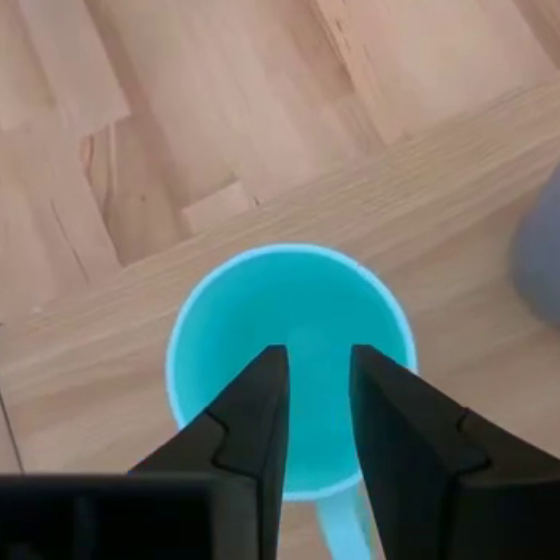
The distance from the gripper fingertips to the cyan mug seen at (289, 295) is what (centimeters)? 11.7 cm
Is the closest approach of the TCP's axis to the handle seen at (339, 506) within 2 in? nope
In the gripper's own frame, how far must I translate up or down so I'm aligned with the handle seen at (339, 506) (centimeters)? down 7.9 cm
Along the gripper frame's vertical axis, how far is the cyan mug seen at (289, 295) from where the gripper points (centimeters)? down 3.1 cm
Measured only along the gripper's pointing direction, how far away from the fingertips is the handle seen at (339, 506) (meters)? 0.041 m
